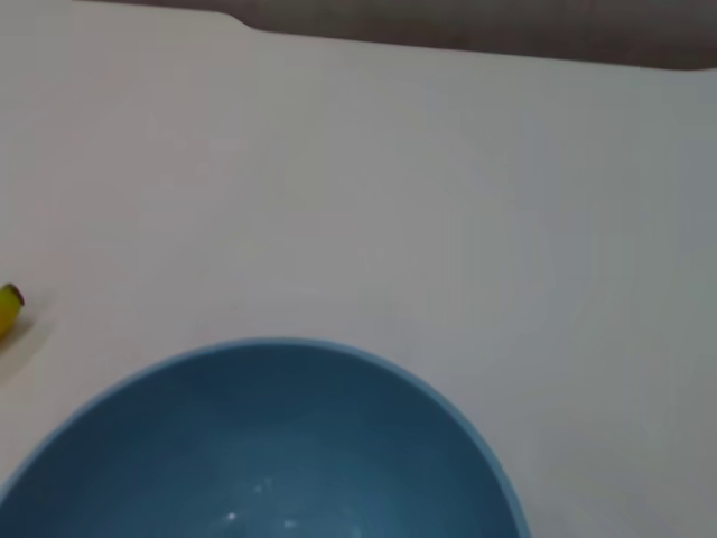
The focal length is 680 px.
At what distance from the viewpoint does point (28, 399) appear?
30.3 cm

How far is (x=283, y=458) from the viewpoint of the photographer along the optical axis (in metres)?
0.249

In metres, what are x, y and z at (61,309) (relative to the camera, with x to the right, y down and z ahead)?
(-0.151, 0.020, 0.339)

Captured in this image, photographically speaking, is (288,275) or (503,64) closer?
(288,275)

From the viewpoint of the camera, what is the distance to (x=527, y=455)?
0.266 metres

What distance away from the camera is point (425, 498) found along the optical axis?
8.96 inches

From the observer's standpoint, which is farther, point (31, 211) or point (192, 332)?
point (31, 211)

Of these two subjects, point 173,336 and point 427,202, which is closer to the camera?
point 173,336

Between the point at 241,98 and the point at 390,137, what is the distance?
4.58 inches

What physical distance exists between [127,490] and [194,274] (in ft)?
0.464

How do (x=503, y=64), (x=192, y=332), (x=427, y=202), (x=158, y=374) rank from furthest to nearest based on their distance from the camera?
(x=503, y=64)
(x=427, y=202)
(x=192, y=332)
(x=158, y=374)

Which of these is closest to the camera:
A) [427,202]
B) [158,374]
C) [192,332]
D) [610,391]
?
[158,374]

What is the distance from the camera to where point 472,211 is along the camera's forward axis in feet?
1.209

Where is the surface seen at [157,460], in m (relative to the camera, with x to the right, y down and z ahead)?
(-0.071, 0.065, 0.234)

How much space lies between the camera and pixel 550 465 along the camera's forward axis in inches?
10.35

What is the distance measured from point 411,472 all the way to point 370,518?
0.026 m

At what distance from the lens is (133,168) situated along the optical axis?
41.9 centimetres

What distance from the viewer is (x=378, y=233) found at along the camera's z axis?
36.2cm

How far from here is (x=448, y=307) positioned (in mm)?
322

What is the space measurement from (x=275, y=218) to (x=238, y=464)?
0.536 feet

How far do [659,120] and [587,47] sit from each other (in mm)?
111

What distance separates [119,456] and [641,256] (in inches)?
9.96

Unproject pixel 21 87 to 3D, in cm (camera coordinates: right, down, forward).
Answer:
(-25.1, -13.3, 49.9)
